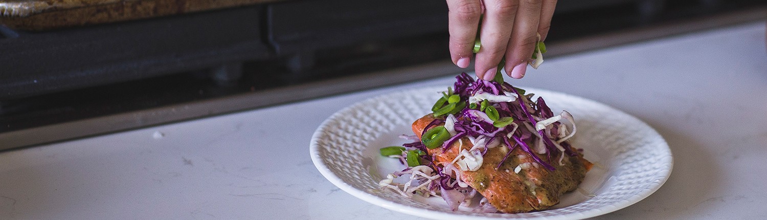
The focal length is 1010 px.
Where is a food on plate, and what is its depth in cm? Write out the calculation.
Pixel: (489, 151)
Endpoints: (382, 149), (580, 151)
Apparent size = sqrt((580 - 382)^2 + (151 - 149)^2) = 198 px
Physical size ≈ 14.8 cm
Distance = focal length * physical size / apparent size = 1010 * 14.8 / 198 = 75.5 cm
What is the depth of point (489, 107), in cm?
76.3
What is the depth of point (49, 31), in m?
0.84
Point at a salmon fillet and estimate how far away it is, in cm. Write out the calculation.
Pixel: (509, 181)
Endpoints: (412, 131), (573, 189)
Apparent size = sqrt((573 - 412)^2 + (189 - 131)^2) = 171 px
Physical size ≈ 12.5 cm
Distance = focal length * physical size / apparent size = 1010 * 12.5 / 171 = 73.8 cm
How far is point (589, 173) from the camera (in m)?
0.79
